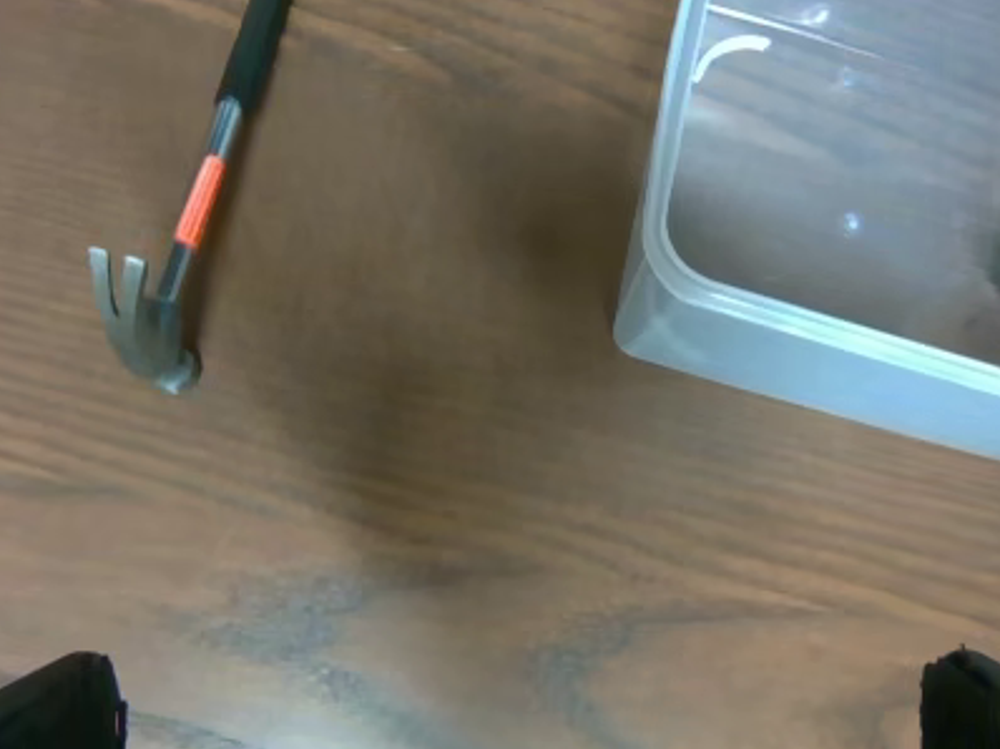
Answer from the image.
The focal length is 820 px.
the container at column 915, row 94 forward separation from the fingertips along the gripper's pointing direction: 30.2 cm.
TCP lateral offset to the container at column 915, row 94: 16.8 cm to the right.
